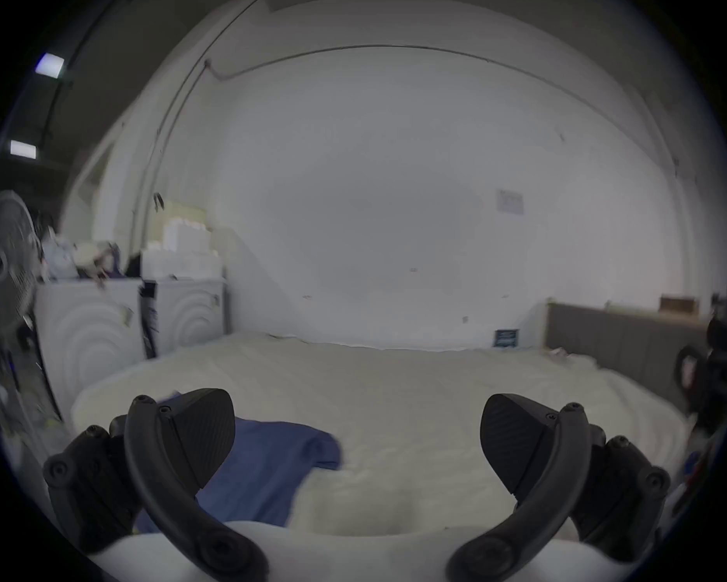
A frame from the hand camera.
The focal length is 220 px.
Is the spot at pixel (468, 193) or is the spot at pixel (261, 437) the farther one from the camera?
Answer: the spot at pixel (468, 193)
I need to know which of the spot at pixel (538, 261) and the spot at pixel (514, 362) is farther from the camera.
Answer: the spot at pixel (538, 261)
So how far away from us is the spot at pixel (540, 327) in this picture?
Answer: 1.179 m
The spot at pixel (490, 358) or the spot at pixel (478, 189), which one's closer?
Answer: the spot at pixel (490, 358)
